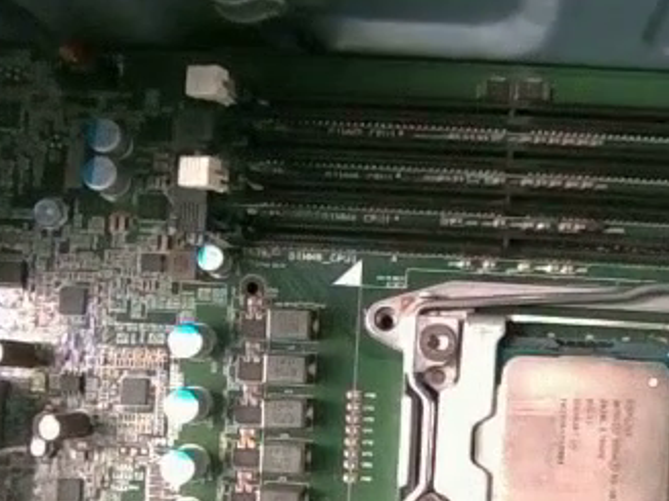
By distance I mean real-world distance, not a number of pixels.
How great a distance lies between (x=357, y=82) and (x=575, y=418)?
0.09m

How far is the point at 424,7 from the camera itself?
0.604ft

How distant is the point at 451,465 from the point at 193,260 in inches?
3.02

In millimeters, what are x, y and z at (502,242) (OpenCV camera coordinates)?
(38, -2, 184)

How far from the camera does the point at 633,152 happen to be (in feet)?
0.61

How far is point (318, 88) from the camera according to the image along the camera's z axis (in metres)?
0.20

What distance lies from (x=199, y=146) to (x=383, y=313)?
5.6 centimetres

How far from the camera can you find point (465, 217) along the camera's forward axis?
191mm

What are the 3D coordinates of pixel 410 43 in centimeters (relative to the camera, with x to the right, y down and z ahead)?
(1.9, -4.9, 19.9)

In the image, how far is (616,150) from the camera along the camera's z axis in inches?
7.31

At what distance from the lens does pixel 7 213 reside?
209 mm

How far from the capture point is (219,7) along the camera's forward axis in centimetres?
18.5

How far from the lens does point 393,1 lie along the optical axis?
18.3cm

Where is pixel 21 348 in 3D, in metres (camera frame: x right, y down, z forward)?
(-0.072, 0.023, 0.199)

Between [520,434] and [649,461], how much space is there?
0.097 feet

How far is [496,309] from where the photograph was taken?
7.32 inches
